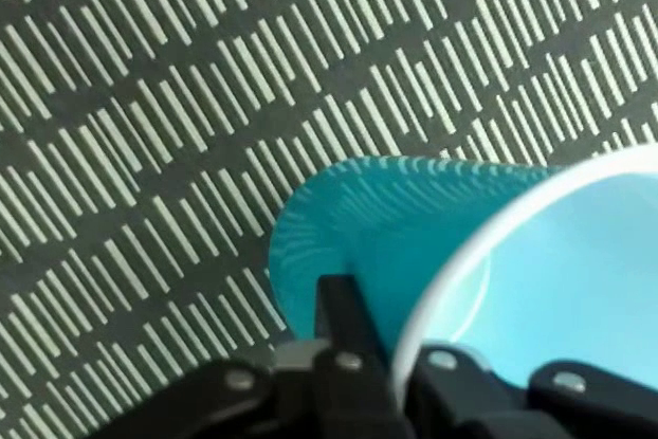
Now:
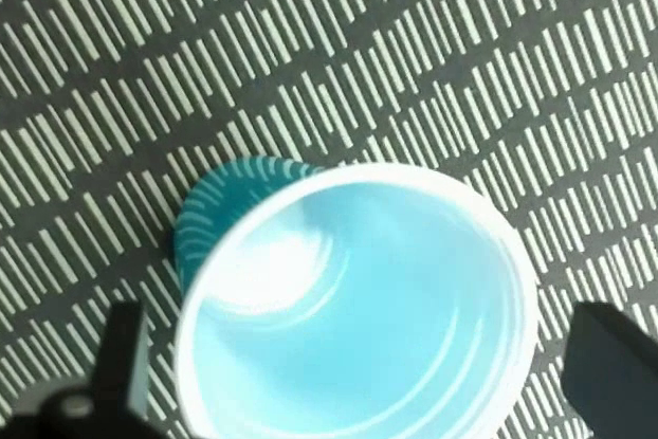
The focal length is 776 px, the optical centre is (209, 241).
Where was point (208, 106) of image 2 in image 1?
[291, 92]
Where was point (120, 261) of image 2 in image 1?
[195, 273]
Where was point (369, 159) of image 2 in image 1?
[477, 145]
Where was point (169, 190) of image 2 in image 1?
[249, 190]
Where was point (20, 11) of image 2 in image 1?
out of view
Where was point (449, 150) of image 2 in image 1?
[565, 132]
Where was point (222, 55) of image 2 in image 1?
[306, 33]
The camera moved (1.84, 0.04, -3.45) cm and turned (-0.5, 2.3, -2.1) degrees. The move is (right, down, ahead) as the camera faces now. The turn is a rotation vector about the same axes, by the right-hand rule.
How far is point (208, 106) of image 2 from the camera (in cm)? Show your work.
Same point in image 1: (291, 92)
Lens distortion: small
With the camera's turn undone = (291, 92) rotated by (0.5, -2.3, 2.1) degrees = (265, 88)
Disparity in x = 265 − 208 = 57 px
Pixels from centre = 265 − 209 = 56 px
Depth = (focal length × move right − pixels from centre × move ahead) / disparity = (776 × 1.84 − 56 × (-3.45)) / 57 = (1427.84 − (-193.2)) / 57 = 1621.04 / 57 = 28.4 cm
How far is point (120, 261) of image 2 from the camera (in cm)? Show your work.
Same point in image 1: (195, 273)
Lens distortion: small
With the camera's turn undone = (195, 273) rotated by (0.5, -2.3, 2.1) degrees = (163, 265)
Disparity in x = 163 − 120 = 43 px
Pixels from centre = 163 − 209 = -46 px
Depth = (focal length × move right − pixels from centre × move ahead) / disparity = (776 × 1.84 − (-46) × (-3.45)) / 43 = (1427.84 − 158.7) / 43 = 1269.14 / 43 = 29.5 cm
